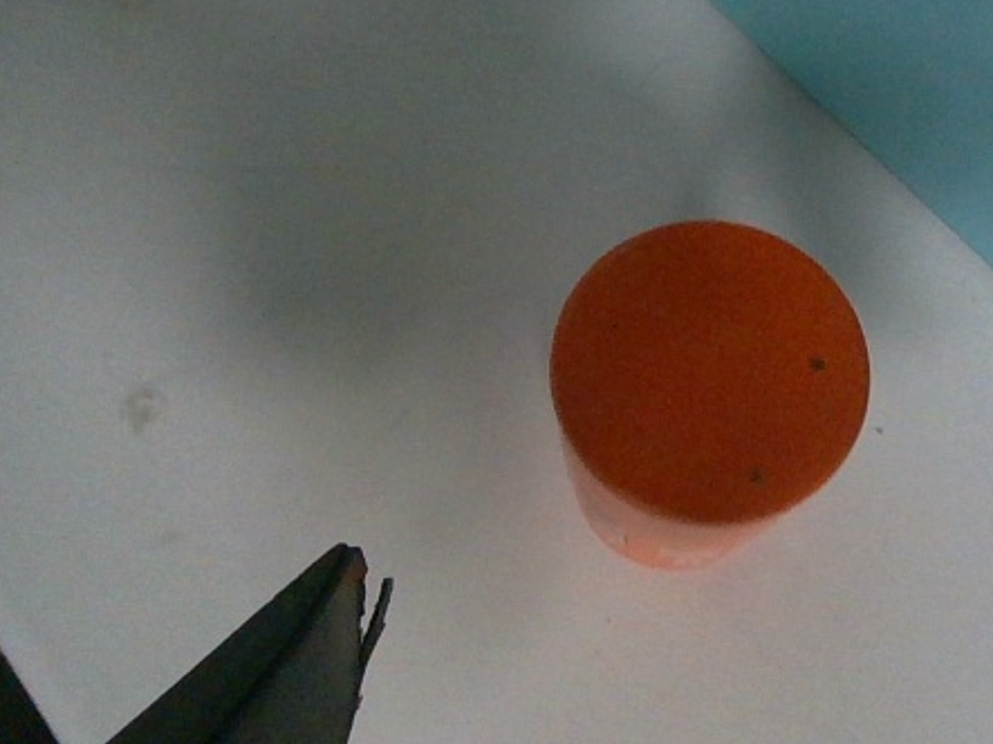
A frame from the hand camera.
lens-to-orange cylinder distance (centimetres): 12.6
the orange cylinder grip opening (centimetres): 4.6
